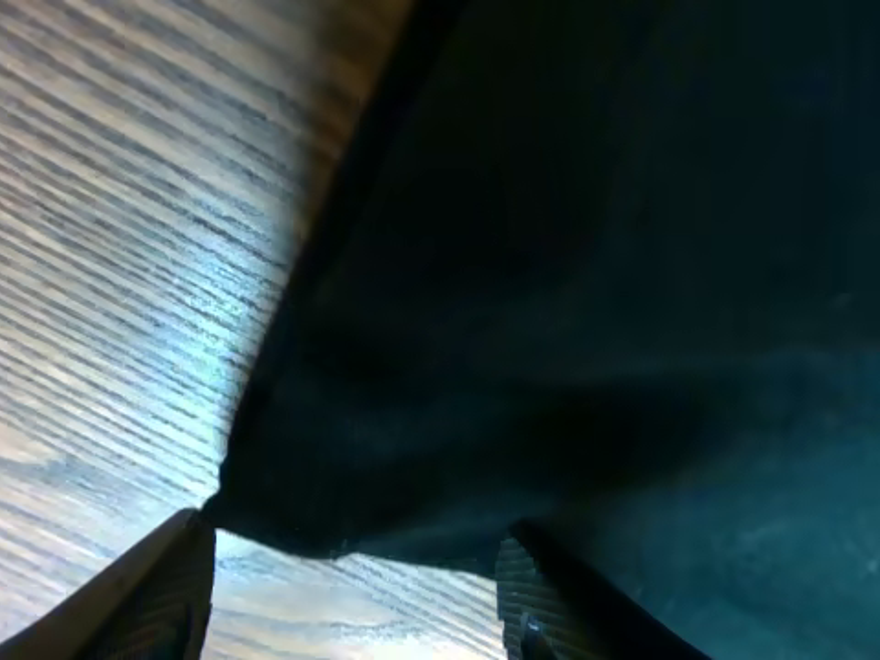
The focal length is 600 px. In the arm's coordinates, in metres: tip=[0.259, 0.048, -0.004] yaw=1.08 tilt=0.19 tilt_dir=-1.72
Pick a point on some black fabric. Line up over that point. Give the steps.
Black fabric: pixel (605, 340)
Spot straight below the gripper: (361, 516)
Gap right in the picture ≈ 0.031 m
Gap up in the picture ≈ 0.038 m
Picture right, in the arm's axes = (cos(yaw), sin(yaw)) = (cos(1.08), sin(1.08)) = (0.471, 0.882)
Picture up, in the arm's axes = (-sin(yaw), cos(yaw)) = (-0.882, 0.471)
Move = gap right × picture right + gap up × picture up = 0.031 × (0.471, 0.882) + 0.038 × (-0.882, 0.471) = (-0.019, 0.045) m
Goal = tip + move = (0.259, 0.048) + (-0.019, 0.045) = (0.240, 0.093) m
Distance to move = √((-0.019)² + 0.045²) = 0.049 m
Already lined up (within 0.02 m)? 0.049 ≥ 0.02, so no
